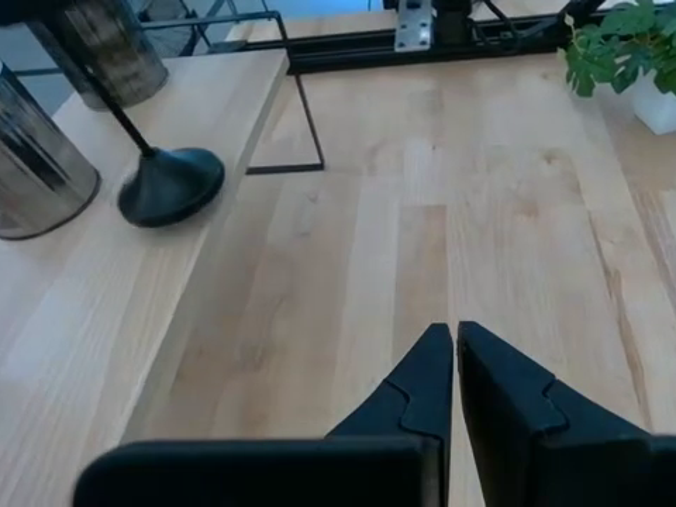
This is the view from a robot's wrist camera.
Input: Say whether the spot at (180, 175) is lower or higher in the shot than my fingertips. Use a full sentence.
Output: The spot at (180, 175) is higher in the shot.
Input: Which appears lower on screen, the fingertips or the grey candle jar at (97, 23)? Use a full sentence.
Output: In the picture, the fingertips appear lower than the grey candle jar at (97, 23).
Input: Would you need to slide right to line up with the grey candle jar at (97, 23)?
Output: No.
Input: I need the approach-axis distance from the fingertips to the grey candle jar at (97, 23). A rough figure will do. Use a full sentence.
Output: Ignoring sideways offset, the grey candle jar at (97, 23) is ahead of the fingertips along the approach axis by 11 inches.
